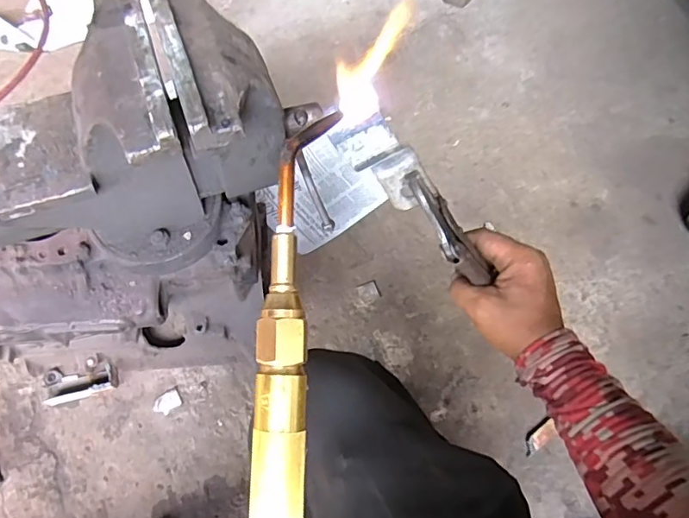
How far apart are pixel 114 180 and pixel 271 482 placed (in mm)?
374

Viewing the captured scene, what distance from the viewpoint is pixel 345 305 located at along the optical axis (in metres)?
0.948

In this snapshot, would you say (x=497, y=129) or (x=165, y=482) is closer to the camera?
(x=165, y=482)

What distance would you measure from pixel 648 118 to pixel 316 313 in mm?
855

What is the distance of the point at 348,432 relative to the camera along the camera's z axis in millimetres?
388

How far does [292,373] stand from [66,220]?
15.44 inches

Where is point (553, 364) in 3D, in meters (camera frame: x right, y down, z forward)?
(0.161, 0.084, 0.409)

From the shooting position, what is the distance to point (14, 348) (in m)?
0.789

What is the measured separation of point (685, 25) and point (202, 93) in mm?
1369

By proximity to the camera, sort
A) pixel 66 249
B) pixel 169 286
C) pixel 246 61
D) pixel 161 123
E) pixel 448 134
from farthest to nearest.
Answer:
pixel 448 134
pixel 169 286
pixel 66 249
pixel 246 61
pixel 161 123

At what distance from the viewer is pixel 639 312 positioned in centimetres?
97.3

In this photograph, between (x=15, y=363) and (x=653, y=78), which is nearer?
(x=15, y=363)

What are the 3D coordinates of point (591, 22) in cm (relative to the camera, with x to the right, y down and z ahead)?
(58.5, -56.1, 133.3)

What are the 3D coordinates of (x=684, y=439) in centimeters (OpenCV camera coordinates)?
(55.4, 29.9, 87.2)

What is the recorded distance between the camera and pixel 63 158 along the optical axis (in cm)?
48.0

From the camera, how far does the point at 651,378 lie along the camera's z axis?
3.000 feet

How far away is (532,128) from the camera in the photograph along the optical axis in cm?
117.5

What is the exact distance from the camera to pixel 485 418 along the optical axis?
2.831ft

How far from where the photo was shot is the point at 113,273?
650mm

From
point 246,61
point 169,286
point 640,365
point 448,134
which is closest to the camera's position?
point 246,61

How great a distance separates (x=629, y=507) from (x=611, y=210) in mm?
841

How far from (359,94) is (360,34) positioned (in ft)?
3.391

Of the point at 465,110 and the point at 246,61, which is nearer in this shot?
the point at 246,61
